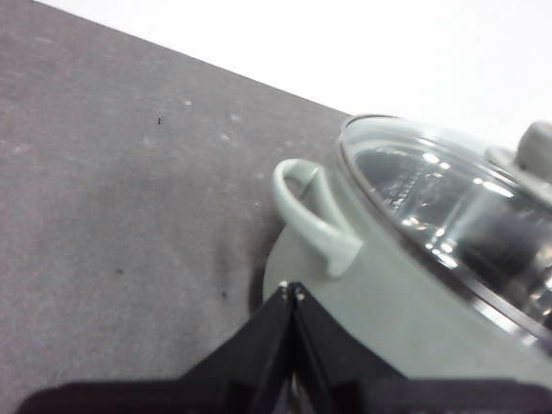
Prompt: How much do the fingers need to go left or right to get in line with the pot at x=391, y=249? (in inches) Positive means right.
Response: 1.8

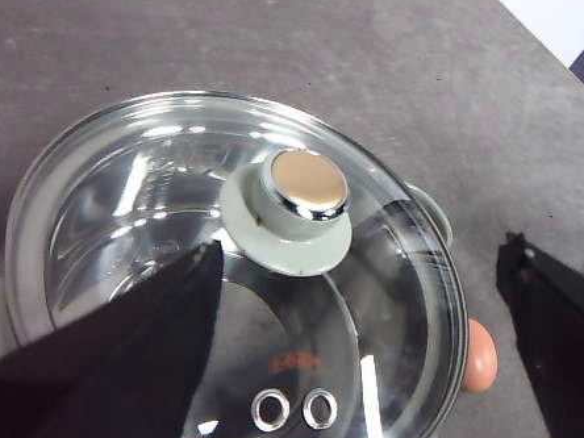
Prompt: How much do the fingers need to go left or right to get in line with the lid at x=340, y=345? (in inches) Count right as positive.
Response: -0.6

